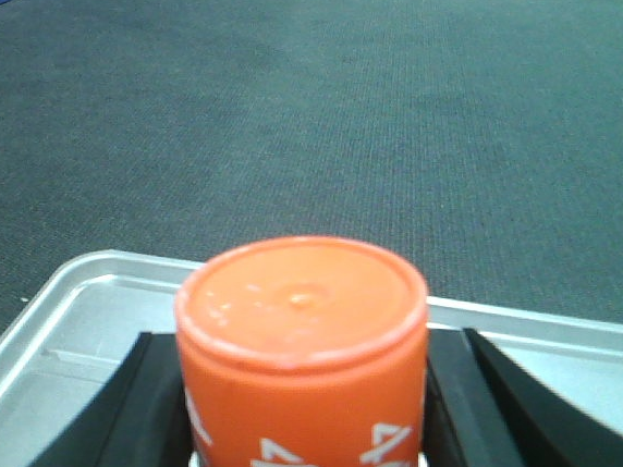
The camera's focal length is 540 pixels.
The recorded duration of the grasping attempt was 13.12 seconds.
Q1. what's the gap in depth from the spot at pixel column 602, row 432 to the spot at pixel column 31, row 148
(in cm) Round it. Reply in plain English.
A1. Around 20 cm, I think.

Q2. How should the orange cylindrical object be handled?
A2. Grip its sides gently.

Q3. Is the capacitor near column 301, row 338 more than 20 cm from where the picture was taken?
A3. no

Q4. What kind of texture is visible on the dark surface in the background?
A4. The dark surface has a fine, ribbed, fabric-like texture.

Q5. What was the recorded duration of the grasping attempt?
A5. The recorded duration of the grasping attempt was 13.12 seconds.

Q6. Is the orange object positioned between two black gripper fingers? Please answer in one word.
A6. Yes

